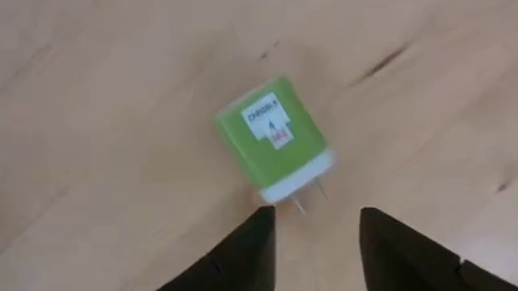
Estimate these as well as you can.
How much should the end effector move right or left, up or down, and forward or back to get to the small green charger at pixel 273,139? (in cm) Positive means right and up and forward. [-0.9, +1.5, +2.9]
